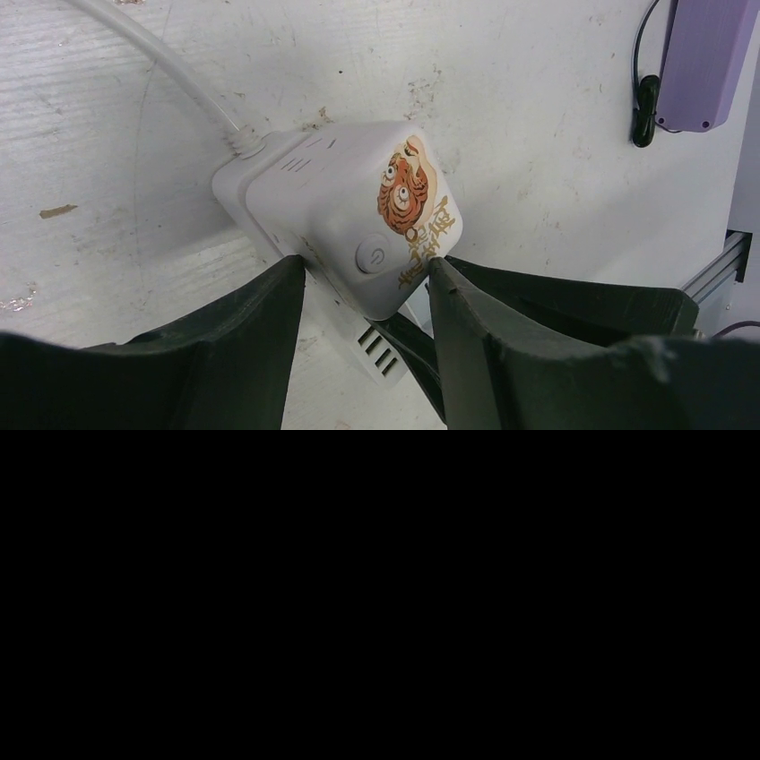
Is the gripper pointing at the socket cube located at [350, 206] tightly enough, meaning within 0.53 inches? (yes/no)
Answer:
No
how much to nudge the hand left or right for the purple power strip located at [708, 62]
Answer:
Lining my fingers up with the purple power strip located at [708, 62] takes a sideways move of 11.6 inches to the right.
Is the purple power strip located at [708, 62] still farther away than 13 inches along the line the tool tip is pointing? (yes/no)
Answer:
No
